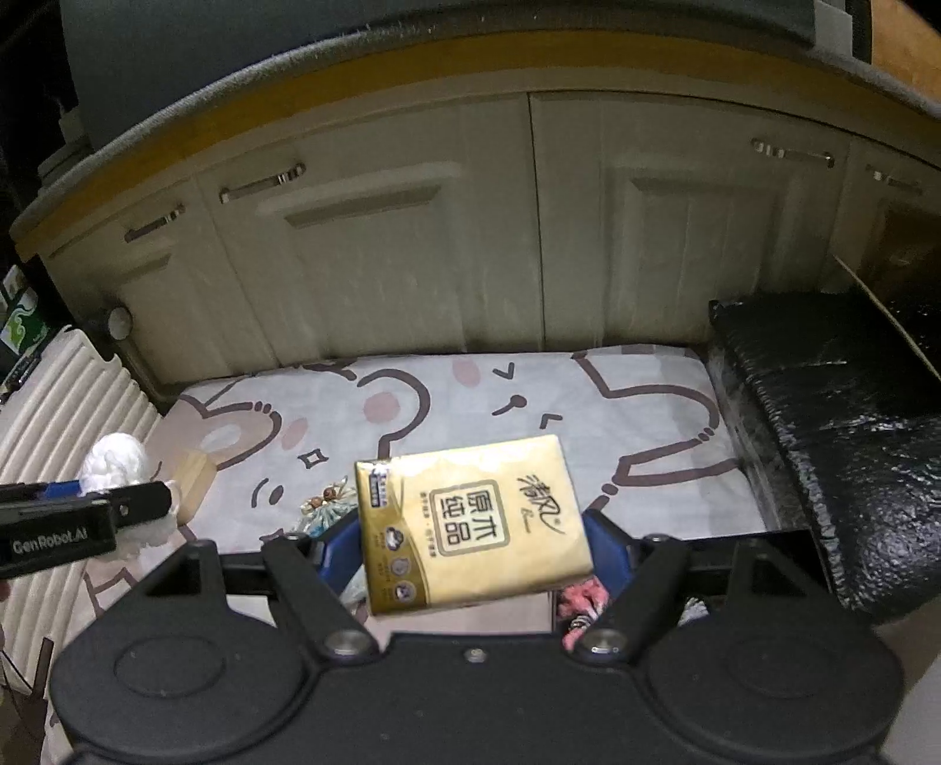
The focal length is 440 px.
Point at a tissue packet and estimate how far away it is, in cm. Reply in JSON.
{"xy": [475, 524], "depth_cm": 12.1}
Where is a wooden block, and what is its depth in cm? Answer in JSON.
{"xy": [194, 474], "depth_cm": 41.3}
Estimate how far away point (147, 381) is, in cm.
55.2
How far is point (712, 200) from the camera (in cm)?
35.7
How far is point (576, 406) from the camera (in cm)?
44.2
